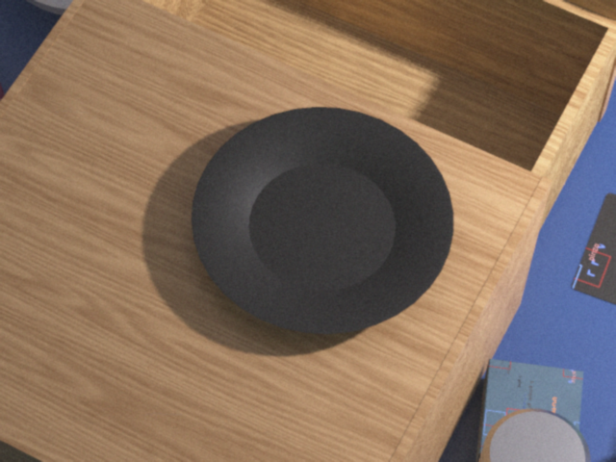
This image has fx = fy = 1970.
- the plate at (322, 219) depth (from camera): 4 feet
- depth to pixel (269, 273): 4 feet
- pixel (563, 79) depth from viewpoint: 5 feet
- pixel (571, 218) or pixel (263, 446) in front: pixel (263, 446)
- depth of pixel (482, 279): 4 feet
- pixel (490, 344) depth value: 4 feet
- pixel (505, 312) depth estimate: 4 feet
